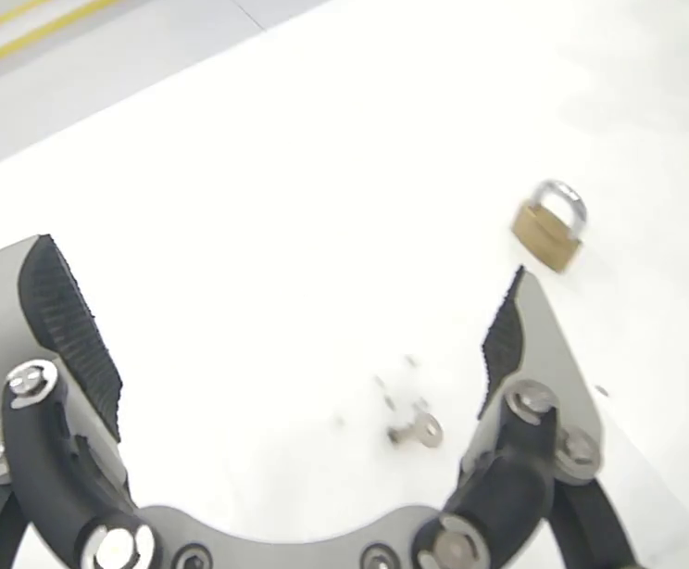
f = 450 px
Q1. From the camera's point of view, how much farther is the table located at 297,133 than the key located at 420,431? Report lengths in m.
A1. 0.118 meters

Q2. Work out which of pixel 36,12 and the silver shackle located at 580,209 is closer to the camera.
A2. the silver shackle located at 580,209

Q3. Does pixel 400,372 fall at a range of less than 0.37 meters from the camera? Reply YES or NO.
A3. YES

